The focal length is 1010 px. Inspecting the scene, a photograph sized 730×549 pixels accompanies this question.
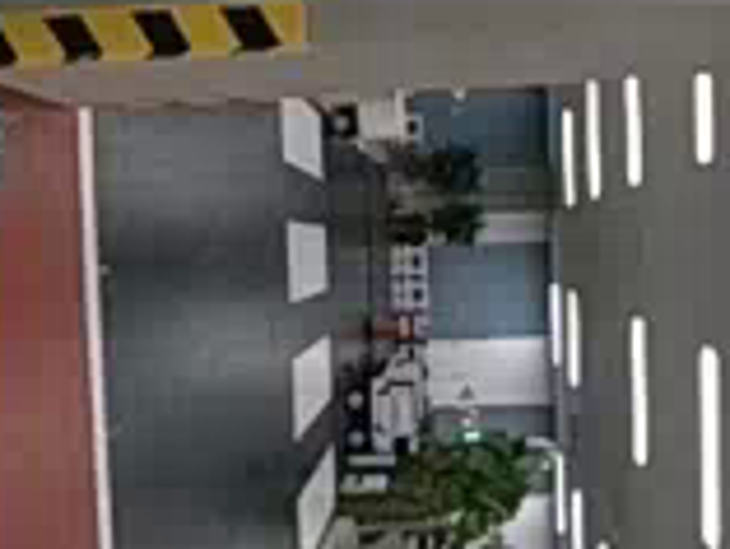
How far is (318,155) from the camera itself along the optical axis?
831.2 centimetres

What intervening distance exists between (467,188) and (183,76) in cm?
867.1

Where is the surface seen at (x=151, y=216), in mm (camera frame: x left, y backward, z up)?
(828, -3902, 224)

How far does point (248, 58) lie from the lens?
2.256 meters

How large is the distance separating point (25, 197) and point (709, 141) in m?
4.703

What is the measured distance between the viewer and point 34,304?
2.835 metres

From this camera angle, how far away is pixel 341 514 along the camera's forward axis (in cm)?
883.0

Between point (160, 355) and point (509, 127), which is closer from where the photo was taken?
point (160, 355)

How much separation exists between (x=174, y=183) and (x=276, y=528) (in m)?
2.615

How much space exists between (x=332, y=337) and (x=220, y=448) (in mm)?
4039

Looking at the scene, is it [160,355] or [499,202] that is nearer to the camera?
[160,355]

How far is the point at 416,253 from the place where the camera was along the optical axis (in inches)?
436.56

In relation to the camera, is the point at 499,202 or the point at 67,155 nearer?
the point at 67,155

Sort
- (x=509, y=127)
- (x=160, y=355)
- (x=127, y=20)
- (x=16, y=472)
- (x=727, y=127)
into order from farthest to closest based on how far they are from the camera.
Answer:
(x=509, y=127), (x=727, y=127), (x=160, y=355), (x=16, y=472), (x=127, y=20)

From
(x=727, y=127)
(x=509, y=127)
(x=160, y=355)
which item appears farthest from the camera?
(x=509, y=127)

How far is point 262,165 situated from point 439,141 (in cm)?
515.1

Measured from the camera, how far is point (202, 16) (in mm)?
2100

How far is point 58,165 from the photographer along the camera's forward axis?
3.037 metres

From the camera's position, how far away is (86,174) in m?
3.245

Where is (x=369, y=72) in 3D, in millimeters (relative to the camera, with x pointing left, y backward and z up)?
(-11, -2511, 501)

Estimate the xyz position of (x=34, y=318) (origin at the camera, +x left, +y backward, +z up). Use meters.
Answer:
(0.932, -2.832, -0.125)

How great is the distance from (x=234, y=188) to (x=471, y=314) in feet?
19.711

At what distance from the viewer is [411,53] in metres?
2.329
